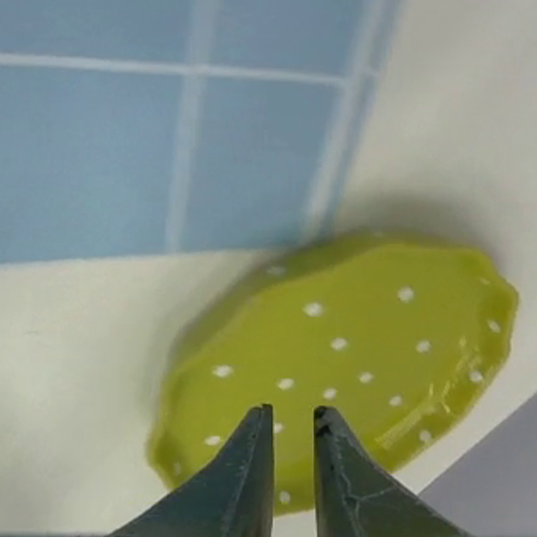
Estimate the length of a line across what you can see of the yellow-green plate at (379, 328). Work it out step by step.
Real span ≈ 18.2 cm
Edge pixels: (149, 449), (509, 286)
Apparent span = √((509 − 149)² + (449 − 286)²) = 395 px
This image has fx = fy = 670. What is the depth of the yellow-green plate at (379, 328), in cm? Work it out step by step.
Depth = focal length × real span ÷ apparent span = 670 × 18.2 ÷ 395 = 30.9 cm
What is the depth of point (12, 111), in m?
0.189
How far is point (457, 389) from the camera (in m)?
0.381
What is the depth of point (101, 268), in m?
0.241
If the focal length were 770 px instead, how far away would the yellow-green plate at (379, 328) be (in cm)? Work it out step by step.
Depth = focal length × real span ÷ apparent span = 770 × 18.2 ÷ 395 = 35.5 cm
